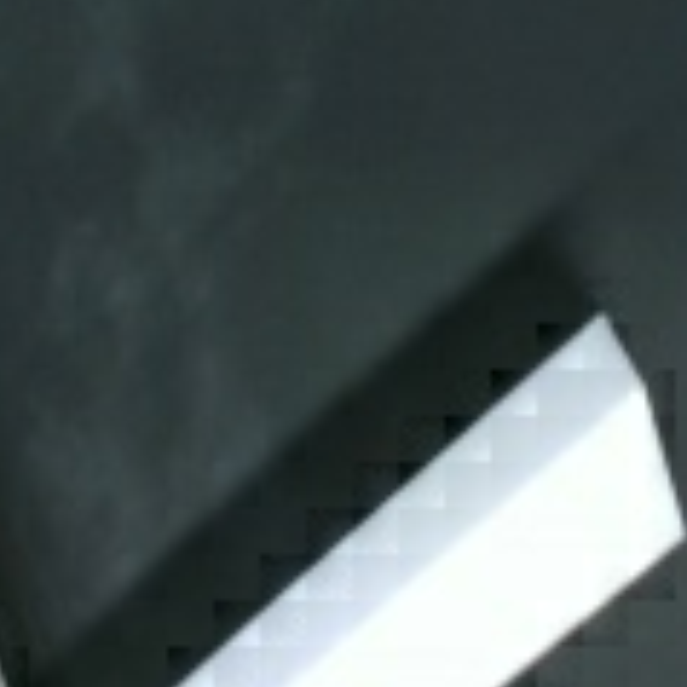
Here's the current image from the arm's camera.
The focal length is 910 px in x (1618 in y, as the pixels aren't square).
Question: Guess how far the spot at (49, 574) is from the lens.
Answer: 8.6 inches

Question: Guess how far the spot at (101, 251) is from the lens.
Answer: 8.1 inches

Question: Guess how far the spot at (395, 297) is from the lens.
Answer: 8.2 inches

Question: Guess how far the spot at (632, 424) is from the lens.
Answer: 7.3 inches

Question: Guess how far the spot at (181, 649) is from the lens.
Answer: 8.7 inches

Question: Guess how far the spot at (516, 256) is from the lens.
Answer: 8.1 inches

